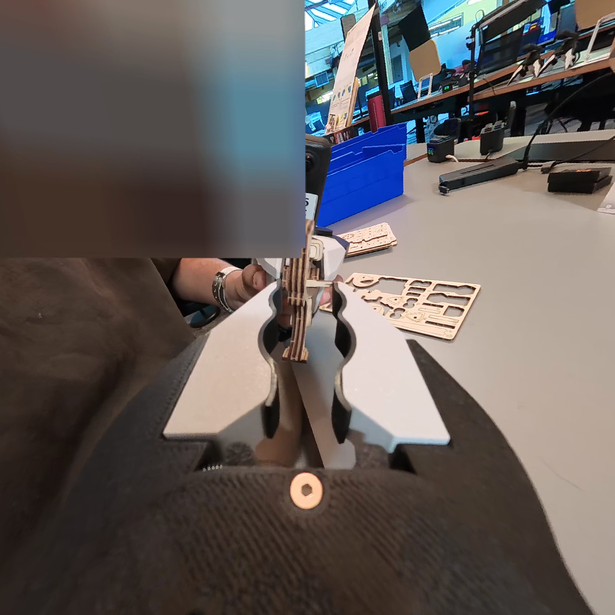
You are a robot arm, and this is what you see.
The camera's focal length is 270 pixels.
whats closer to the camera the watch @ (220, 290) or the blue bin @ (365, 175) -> the watch
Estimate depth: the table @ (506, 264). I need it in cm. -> 30.8cm
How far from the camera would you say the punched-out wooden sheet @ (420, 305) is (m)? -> 0.297m
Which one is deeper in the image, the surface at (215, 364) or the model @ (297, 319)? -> the model @ (297, 319)
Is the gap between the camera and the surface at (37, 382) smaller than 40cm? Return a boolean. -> true
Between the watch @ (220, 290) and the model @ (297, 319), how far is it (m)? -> 0.223m
